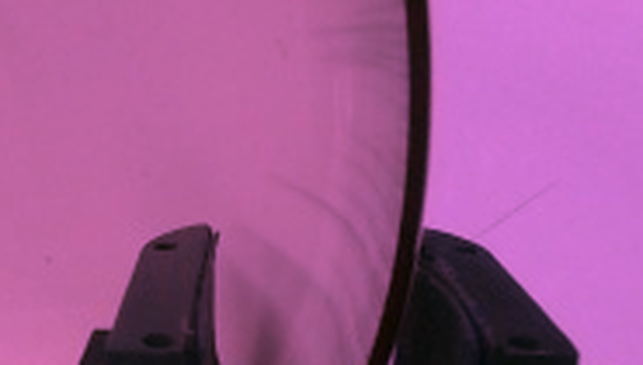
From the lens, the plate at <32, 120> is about 15 cm away.
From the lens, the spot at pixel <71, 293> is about 16 cm away.
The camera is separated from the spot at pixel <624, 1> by 35 cm.
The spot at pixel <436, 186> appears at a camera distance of 26 cm.
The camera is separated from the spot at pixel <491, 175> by 26 cm.
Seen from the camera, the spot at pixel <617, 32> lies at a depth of 33 cm.
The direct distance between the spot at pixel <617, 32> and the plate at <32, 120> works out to 25 cm.
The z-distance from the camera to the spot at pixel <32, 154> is 16 cm.
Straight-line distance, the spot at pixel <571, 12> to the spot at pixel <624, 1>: 2 cm.
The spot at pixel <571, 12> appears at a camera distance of 35 cm.
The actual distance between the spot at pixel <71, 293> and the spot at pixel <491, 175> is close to 16 cm.
